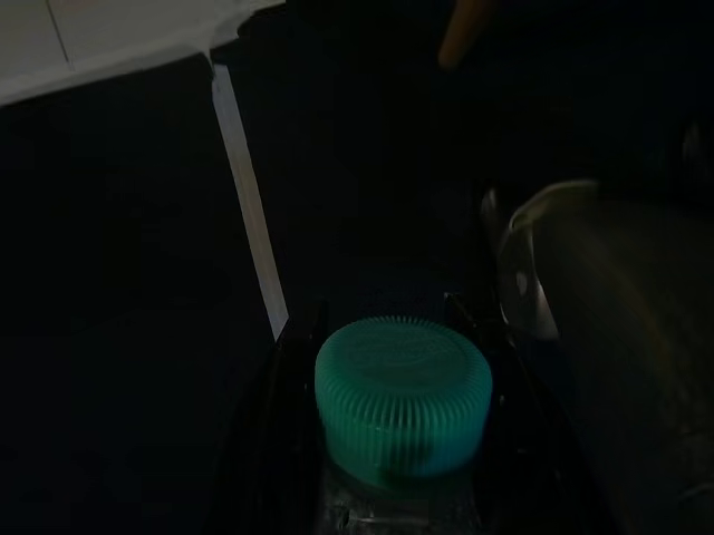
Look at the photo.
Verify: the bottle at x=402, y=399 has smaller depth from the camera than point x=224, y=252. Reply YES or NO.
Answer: YES
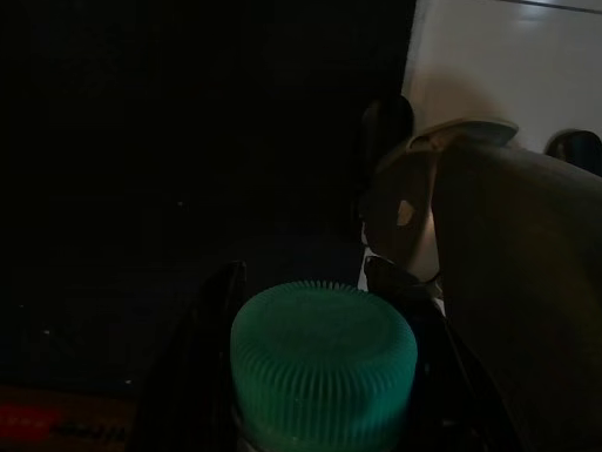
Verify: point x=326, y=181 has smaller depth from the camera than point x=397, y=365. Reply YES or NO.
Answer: NO
